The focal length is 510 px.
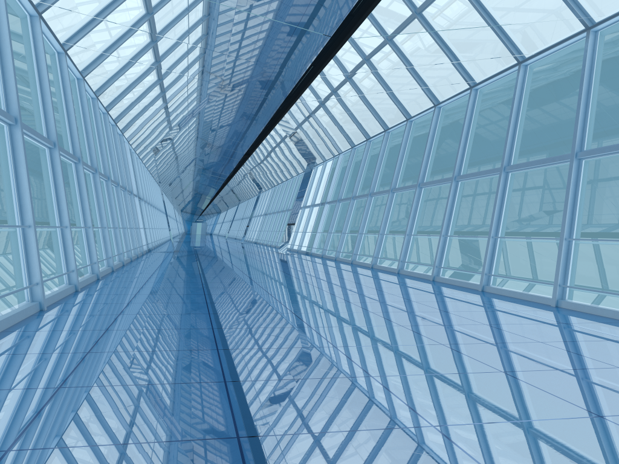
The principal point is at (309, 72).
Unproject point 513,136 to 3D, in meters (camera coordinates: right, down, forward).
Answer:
(4.11, 1.30, 10.32)

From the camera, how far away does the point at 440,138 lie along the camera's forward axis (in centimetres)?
3777

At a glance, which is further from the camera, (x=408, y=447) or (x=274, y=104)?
(x=274, y=104)

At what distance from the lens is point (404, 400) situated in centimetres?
306

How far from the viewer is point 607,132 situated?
146ft

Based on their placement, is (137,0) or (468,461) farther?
(137,0)

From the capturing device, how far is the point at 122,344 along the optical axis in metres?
4.37

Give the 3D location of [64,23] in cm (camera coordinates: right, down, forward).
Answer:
(-436, -87, 911)

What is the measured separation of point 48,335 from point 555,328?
16.9 feet

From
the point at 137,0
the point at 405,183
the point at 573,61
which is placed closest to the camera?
the point at 137,0

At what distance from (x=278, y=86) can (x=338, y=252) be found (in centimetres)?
1101

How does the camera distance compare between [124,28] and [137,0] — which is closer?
[137,0]

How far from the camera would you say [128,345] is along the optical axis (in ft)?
14.2

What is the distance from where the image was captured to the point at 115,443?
7.73 feet

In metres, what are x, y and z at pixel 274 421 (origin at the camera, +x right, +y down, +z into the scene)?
(-0.18, 1.82, 2.67)

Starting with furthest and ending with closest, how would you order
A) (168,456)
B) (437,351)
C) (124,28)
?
(124,28) > (437,351) > (168,456)

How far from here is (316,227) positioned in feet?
129

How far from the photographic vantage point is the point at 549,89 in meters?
44.5

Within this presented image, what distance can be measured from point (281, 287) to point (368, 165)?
2848 centimetres

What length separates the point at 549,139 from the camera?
42251mm

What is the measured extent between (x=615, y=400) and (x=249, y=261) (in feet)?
46.7

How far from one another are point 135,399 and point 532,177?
41709 mm

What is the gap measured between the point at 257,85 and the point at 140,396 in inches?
287
